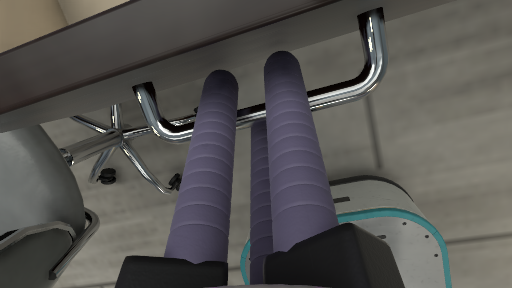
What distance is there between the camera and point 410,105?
75.3cm

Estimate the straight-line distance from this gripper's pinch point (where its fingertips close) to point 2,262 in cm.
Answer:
35.9

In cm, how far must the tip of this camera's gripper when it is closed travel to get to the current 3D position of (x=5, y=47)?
18.4

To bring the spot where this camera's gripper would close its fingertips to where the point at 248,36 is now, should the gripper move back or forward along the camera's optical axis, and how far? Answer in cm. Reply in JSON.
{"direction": "back", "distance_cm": 5.7}

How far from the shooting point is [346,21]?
0.120m

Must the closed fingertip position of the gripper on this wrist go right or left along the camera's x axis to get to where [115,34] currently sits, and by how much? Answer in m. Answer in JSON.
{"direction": "left", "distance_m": 0.041}

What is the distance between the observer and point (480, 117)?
734 mm

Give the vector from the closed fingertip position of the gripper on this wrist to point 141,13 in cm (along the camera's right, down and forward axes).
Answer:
(-3.2, -0.5, -6.4)

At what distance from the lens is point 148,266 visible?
0.060 meters

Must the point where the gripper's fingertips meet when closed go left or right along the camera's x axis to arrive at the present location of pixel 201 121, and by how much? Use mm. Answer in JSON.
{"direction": "left", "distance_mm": 21}

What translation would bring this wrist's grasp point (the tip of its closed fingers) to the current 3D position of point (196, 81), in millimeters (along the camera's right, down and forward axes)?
(-188, -166, 692)

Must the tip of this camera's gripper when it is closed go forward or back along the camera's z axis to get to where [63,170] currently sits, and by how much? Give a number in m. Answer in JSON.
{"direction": "forward", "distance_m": 0.269}

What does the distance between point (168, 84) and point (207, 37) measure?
137 mm

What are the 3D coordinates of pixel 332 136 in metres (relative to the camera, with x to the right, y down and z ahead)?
(0.237, -0.023, 0.813)

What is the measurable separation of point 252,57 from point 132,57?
0.107 m

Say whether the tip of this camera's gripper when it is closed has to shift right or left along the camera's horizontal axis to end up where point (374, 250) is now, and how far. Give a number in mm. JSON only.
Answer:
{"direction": "right", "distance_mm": 23}

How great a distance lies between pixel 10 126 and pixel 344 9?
19.2 cm

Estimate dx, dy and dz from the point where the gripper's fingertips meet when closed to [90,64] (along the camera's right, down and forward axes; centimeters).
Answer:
(-5.1, 0.7, -5.7)

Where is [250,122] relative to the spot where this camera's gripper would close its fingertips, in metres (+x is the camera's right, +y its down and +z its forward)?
(-0.003, 0.021, -0.012)

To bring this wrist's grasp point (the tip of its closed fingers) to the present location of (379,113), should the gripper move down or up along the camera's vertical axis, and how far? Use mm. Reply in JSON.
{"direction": "up", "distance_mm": 58}
